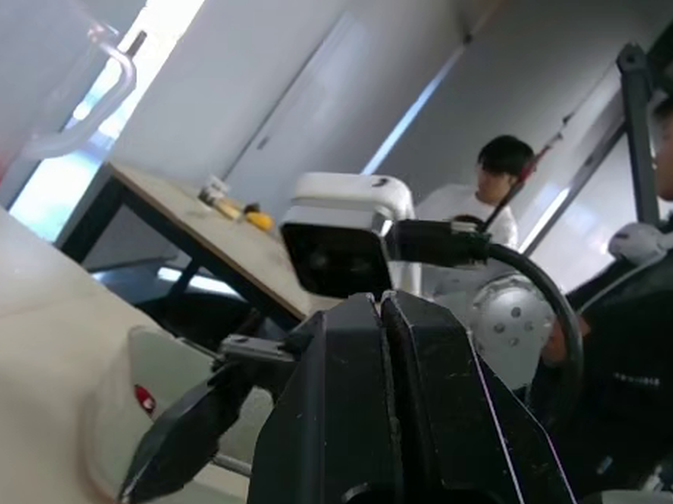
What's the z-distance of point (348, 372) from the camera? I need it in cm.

6.7

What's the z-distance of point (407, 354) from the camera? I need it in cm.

7.1

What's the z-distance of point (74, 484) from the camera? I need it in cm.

36.7

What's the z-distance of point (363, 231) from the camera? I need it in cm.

20.2

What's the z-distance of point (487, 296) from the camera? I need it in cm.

31.1

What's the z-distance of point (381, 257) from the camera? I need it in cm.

21.2

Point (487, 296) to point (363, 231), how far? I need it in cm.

13.4

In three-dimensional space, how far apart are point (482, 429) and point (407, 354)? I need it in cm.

1.4

